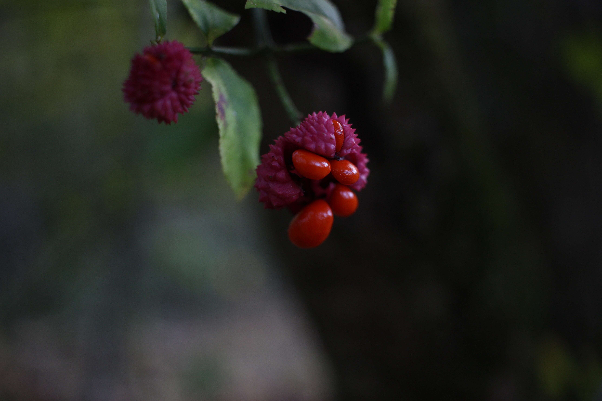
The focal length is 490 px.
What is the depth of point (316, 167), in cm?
6.7
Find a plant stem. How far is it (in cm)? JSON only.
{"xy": [266, 49], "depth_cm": 8.4}
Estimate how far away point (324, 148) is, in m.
0.069
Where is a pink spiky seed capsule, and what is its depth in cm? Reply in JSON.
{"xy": [314, 142], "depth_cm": 6.9}
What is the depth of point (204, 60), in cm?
7.4
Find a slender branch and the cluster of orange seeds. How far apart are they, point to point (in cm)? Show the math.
Slender branch: at (273, 65), depth ~ 8.6 cm
Cluster of orange seeds: at (322, 208), depth ~ 7.2 cm
Difference across the image ~ 2.7 cm
Depth difference = 8.6 - 7.2 = 1.4 cm
Total distance = sqrt(difference across the image**2 + depth difference**2) = sqrt(2.7**2 + 1.4**2) = 3.0 cm
